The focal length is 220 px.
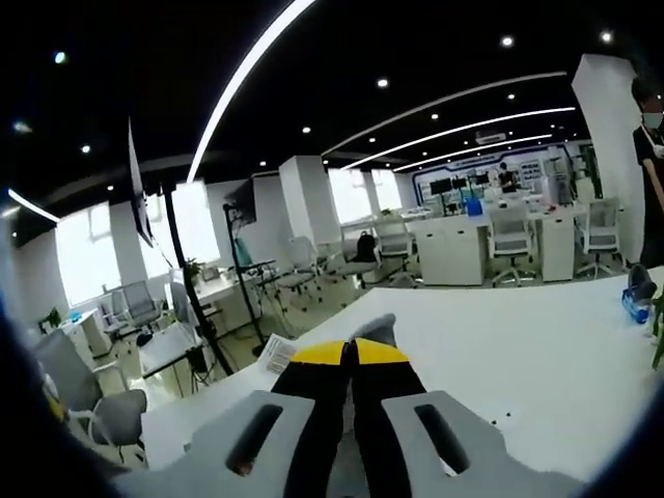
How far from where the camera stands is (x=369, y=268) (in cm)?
254.7

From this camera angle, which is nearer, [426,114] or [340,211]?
[426,114]

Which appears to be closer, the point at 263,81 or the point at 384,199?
the point at 263,81

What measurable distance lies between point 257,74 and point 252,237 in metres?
3.424

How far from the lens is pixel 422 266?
2699mm

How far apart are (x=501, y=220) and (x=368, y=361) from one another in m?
2.555

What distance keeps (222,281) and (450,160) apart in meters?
6.013

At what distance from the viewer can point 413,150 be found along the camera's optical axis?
204.37 inches

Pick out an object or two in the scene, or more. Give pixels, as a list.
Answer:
- grey towel (380, 330)
- white table (540, 353)
- printed paper (276, 354)

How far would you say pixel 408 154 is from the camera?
534.8 centimetres

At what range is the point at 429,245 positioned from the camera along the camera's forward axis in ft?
8.424

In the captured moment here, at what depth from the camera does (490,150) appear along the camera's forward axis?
15.850ft

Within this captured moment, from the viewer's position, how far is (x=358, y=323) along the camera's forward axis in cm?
78.9

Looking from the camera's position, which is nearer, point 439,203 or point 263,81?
point 263,81

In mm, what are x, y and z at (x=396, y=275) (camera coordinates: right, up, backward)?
(835, -535, -3352)

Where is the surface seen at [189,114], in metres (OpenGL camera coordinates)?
(-2.082, 1.711, -2.045)

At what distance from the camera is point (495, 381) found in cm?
31.9

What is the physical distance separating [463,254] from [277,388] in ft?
8.679
